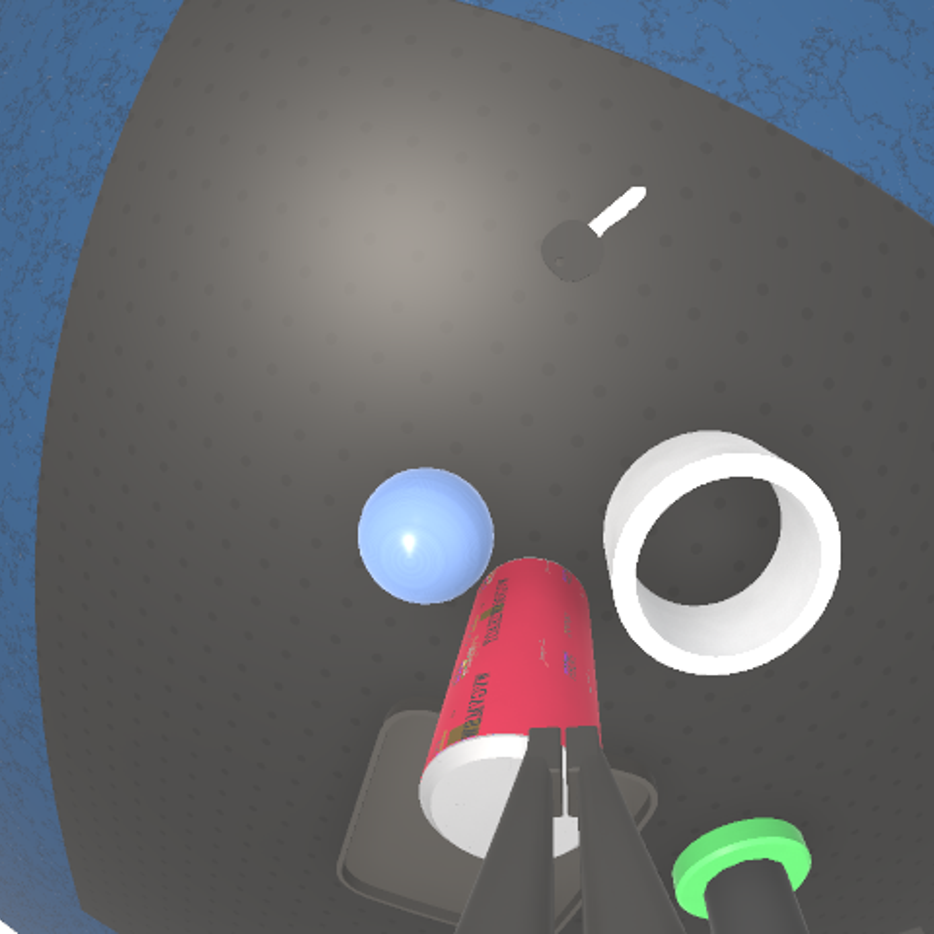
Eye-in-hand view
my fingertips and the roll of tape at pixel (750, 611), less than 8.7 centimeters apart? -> No.
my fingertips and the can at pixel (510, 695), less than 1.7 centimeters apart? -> No.
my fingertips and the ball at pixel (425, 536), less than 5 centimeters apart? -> No.
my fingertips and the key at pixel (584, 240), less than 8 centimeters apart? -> No.
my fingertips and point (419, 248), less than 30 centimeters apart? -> Yes.
